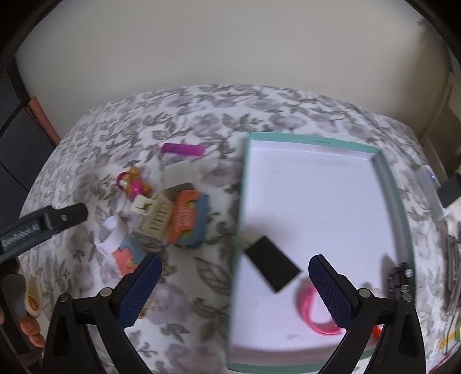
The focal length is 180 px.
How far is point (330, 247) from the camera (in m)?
0.180
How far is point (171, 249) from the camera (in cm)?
20.1
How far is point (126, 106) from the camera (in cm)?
43.0
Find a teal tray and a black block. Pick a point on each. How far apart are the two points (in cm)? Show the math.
Teal tray: at (240, 230), depth ≈ 17.3 cm
Black block: at (272, 265), depth ≈ 14.3 cm
Gap across the image ≈ 3.8 cm
Depth gap = 17.3 - 14.3 = 3.0 cm
Distance = sqrt(gap across the image^2 + depth gap^2) = sqrt(3.8^2 + 3.0^2) = 4.8 cm
